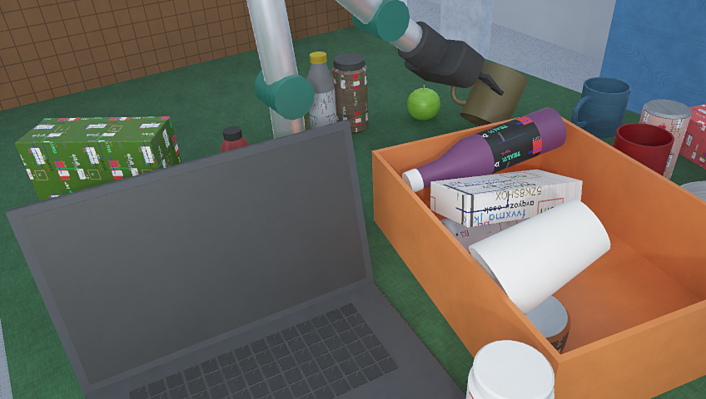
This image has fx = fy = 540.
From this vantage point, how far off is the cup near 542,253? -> 0.52m
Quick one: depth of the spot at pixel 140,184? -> 0.53m
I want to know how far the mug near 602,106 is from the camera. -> 0.98m
